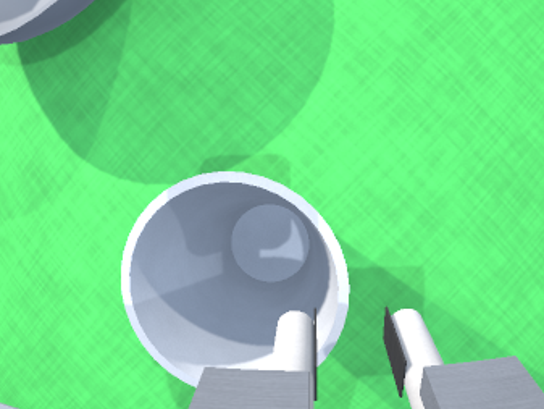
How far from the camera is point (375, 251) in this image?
0.725 feet

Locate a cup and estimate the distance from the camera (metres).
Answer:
(230, 274), 0.208 metres

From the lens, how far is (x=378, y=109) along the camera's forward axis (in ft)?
0.71

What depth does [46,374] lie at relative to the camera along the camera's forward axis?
0.25m

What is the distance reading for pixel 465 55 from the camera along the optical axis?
211 millimetres

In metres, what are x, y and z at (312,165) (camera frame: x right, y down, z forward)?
(0.022, -0.021, 0.223)

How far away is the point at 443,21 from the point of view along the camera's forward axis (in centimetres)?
21.1

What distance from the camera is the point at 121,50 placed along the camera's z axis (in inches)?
9.15

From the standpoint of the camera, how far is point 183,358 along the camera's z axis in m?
0.13

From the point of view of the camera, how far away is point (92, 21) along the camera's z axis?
0.768ft
